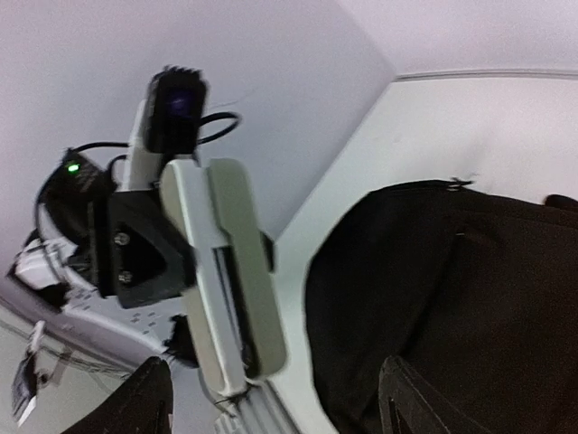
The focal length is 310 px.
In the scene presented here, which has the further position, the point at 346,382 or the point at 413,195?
the point at 413,195

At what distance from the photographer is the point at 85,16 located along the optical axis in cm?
44.7

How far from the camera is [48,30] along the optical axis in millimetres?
419

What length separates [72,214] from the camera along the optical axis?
21.9 centimetres

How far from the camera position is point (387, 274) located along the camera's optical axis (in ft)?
1.07

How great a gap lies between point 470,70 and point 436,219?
427 mm

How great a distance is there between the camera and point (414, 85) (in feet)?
2.00

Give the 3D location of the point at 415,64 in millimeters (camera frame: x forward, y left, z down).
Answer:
(646, -323, -370)

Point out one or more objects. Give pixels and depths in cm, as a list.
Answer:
- stapler (226, 271): 13.7 cm

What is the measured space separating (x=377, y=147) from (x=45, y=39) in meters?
0.72

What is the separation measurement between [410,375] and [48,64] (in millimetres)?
709

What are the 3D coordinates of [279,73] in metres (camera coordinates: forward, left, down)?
(0.669, 0.007, -0.333)

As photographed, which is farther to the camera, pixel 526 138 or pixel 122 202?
pixel 526 138

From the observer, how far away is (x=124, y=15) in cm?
48.4

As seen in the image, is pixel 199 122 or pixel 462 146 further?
pixel 462 146

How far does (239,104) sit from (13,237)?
22.86 inches

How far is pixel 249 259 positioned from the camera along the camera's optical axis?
13.8 cm

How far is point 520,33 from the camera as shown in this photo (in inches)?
14.34
